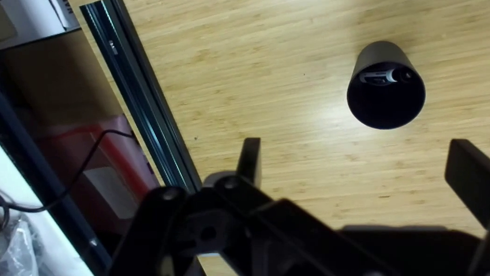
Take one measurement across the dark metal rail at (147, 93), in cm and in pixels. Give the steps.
Physical size ≈ 6.1 cm
Edge pixels: (126, 104), (160, 88)
Size in the image = sqrt((160 - 126)^2 + (104 - 88)^2) = 38 px
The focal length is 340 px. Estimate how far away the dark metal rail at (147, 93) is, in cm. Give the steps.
Distance from the camera = focal length * physical size / size in the image = 340 * 6.1 / 38 = 54.6 cm
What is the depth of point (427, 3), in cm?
46.1
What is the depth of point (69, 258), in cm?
67.0
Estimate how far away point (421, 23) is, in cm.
47.4
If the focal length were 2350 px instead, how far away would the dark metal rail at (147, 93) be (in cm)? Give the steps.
Distance from the camera = focal length * physical size / size in the image = 2350 * 6.1 / 38 = 377.2 cm
